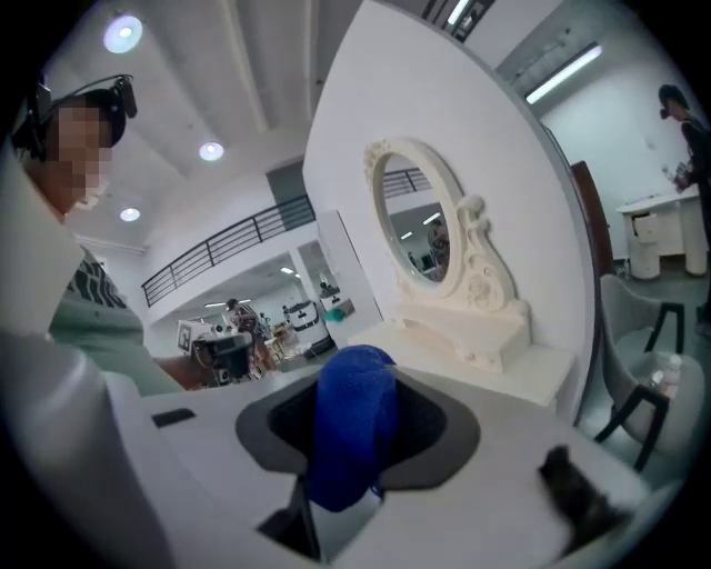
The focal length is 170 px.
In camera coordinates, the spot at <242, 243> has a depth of 3692 mm.
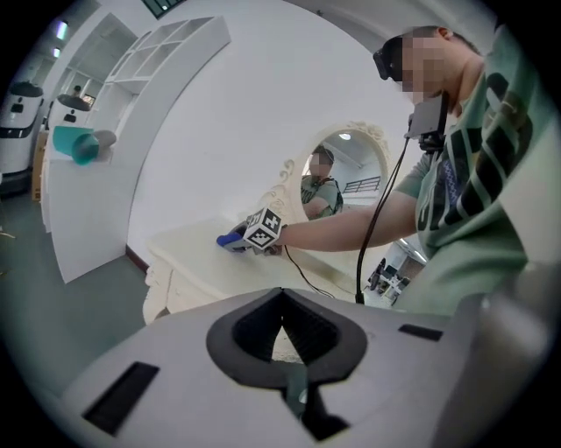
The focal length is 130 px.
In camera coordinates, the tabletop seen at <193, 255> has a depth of 301 mm.
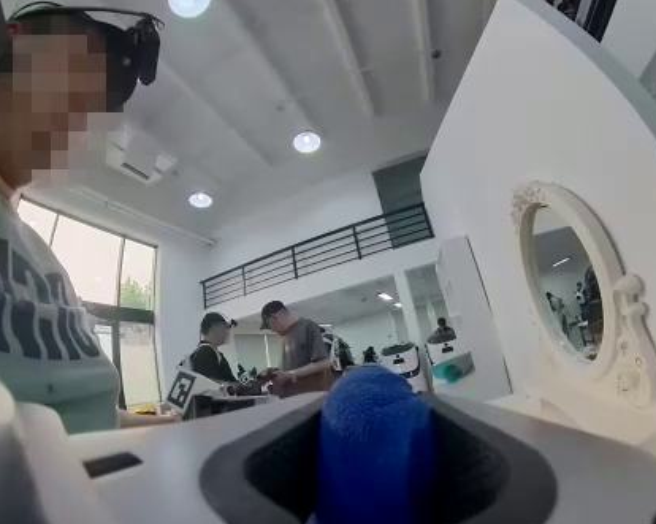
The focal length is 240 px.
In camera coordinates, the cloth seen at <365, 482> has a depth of 60 mm.
